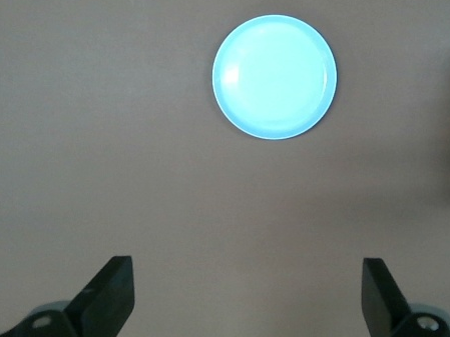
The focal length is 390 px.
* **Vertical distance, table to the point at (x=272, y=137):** 19 mm
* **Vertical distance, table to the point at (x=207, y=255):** 0 mm
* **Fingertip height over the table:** 445 mm
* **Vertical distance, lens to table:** 605 mm
